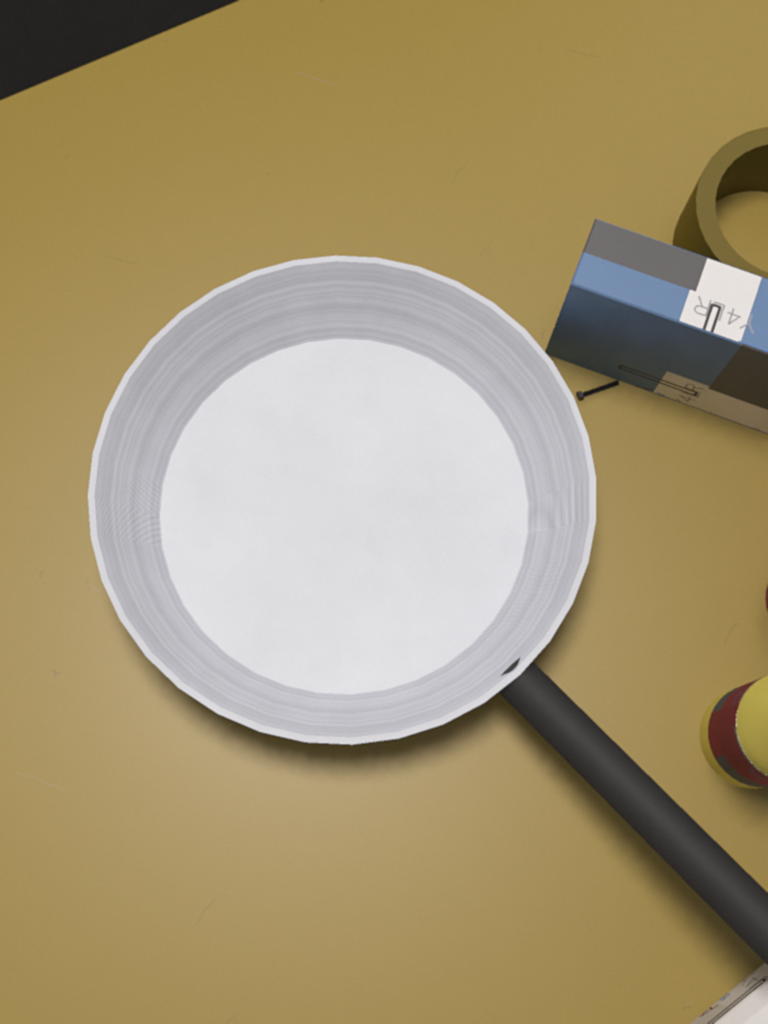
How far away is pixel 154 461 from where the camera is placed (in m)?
0.601

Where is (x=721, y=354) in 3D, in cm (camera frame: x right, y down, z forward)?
(15.8, -7.4, 56.3)

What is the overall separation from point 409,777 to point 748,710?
0.532 feet

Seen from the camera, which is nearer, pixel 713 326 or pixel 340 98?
pixel 713 326

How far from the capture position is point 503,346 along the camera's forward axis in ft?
1.964

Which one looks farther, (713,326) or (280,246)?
(280,246)

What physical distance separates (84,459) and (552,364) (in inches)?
9.52

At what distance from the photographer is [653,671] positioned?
59.1 cm

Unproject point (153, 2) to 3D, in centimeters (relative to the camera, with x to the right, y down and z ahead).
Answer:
(-14.1, -31.2, 73.3)

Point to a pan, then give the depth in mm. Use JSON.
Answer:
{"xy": [367, 525], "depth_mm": 604}

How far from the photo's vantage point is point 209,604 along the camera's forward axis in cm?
59.2

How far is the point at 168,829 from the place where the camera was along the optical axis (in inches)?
22.34

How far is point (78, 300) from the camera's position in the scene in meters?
0.637

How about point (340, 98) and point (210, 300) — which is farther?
point (340, 98)

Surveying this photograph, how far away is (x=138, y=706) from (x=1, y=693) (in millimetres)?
67

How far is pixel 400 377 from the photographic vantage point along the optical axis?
2.051ft

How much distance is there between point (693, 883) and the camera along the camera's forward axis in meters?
0.508

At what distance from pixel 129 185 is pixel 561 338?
25.1 cm
